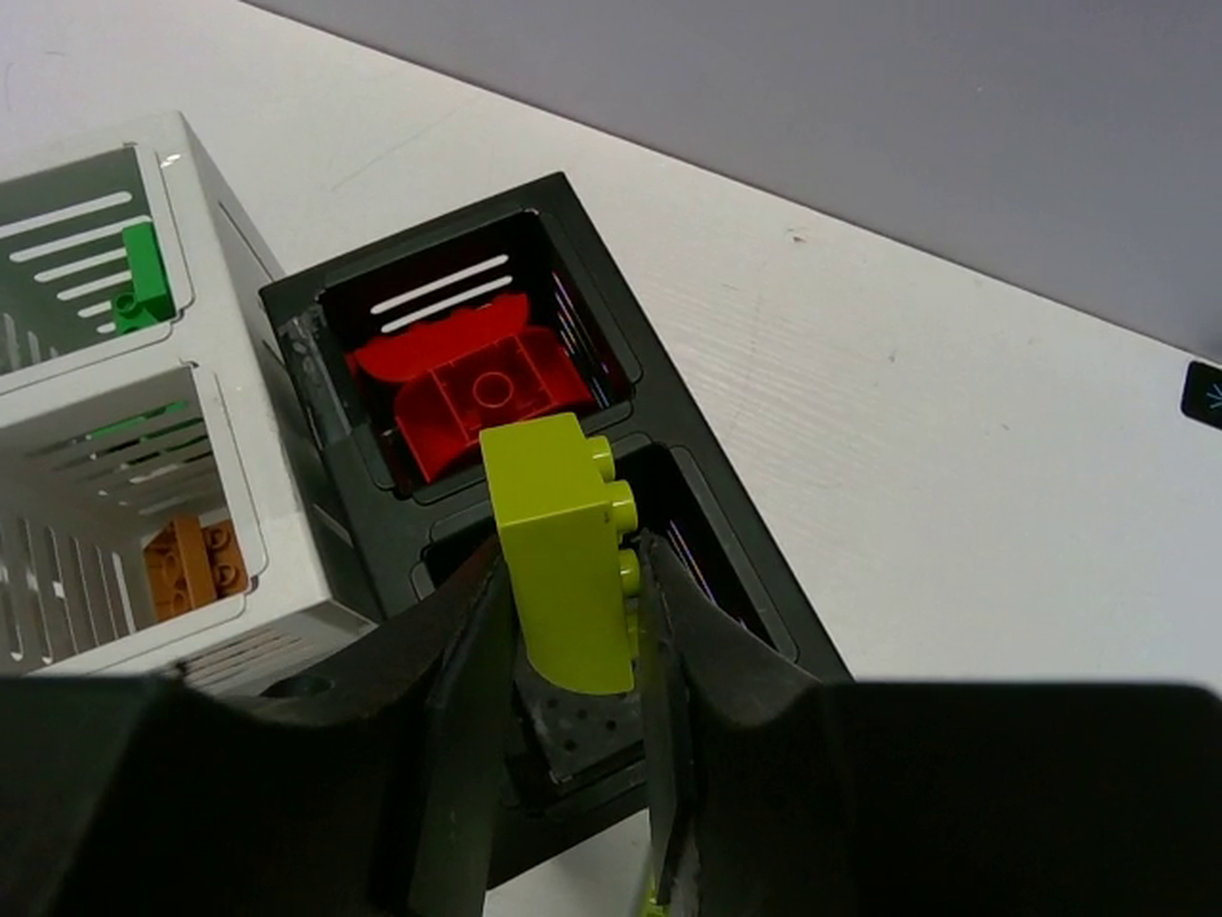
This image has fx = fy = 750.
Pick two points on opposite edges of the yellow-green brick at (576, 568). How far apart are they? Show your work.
Physical size ≈ 5.5 cm
Edges: (545, 417), (603, 693)
Apparent size = √((603 − 545)² + (693 − 417)²) = 282 px
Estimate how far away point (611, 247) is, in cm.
39.6
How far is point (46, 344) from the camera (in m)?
0.30
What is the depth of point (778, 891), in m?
0.04
